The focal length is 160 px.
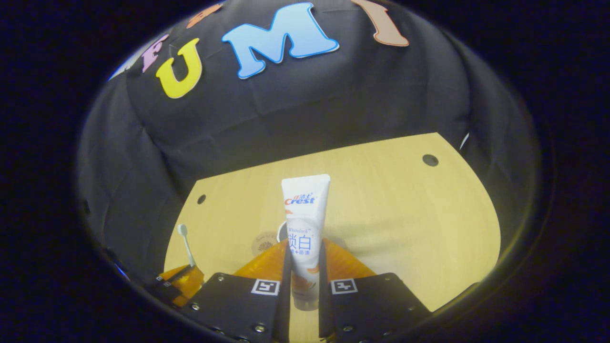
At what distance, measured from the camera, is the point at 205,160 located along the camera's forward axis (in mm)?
747

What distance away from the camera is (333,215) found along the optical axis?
13.38 inches

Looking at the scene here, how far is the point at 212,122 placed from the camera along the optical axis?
0.562 m

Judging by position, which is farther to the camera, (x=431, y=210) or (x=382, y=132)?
(x=382, y=132)

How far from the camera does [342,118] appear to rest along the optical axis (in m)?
0.500

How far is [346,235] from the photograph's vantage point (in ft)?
0.953

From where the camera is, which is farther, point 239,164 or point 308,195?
point 239,164

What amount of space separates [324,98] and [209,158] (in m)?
0.682

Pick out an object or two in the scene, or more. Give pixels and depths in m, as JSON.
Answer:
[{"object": "toothpaste", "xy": [304, 224], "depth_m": 0.119}]

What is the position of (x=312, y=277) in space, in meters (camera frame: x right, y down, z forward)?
(0.006, 0.103, 0.109)

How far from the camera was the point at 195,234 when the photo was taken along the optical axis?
0.400m

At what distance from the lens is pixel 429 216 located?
243mm

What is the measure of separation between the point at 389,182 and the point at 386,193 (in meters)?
0.043

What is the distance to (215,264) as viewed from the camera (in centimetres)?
30.5

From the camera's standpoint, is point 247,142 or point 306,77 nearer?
point 306,77

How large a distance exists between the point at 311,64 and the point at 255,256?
635 millimetres

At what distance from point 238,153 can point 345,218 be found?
59.2 centimetres

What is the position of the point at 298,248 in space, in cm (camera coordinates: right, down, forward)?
(-0.6, 7.0, 11.7)
